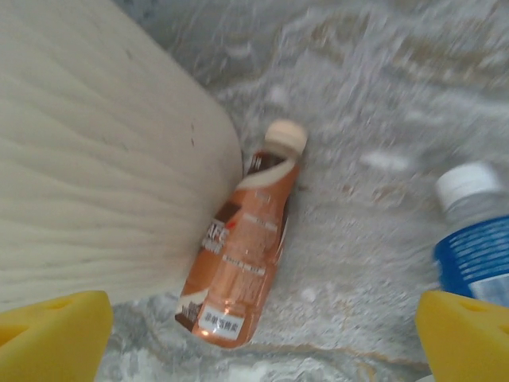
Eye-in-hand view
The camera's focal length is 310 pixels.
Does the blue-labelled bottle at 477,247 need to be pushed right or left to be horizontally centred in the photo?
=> left
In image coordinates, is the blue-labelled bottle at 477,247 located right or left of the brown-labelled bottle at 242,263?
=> right
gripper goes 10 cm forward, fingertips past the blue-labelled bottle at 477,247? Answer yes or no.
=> yes
